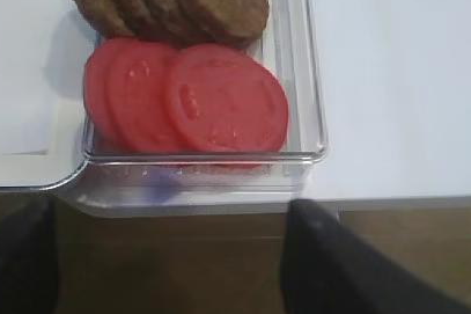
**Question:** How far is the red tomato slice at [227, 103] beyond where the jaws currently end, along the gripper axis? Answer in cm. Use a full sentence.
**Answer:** Depth-wise, along the approach, the red tomato slice at [227, 103] lies in front of the fingers by 21.3 cm.

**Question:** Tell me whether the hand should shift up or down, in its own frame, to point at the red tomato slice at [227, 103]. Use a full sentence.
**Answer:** To aim directly at the red tomato slice at [227, 103], the end effector must shift, in its own frame, down.

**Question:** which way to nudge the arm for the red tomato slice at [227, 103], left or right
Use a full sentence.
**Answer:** In the photo, the red tomato slice at [227, 103] is found to the right of the gripper.

